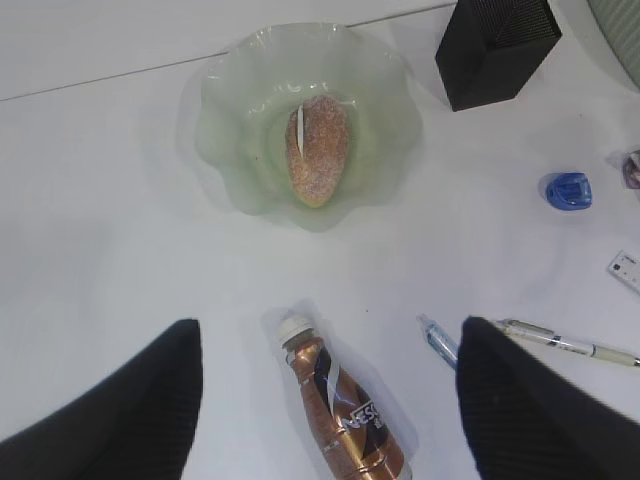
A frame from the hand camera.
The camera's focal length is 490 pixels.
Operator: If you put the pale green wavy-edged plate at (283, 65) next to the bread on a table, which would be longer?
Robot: pale green wavy-edged plate
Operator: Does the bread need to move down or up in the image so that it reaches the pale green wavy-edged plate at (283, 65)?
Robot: up
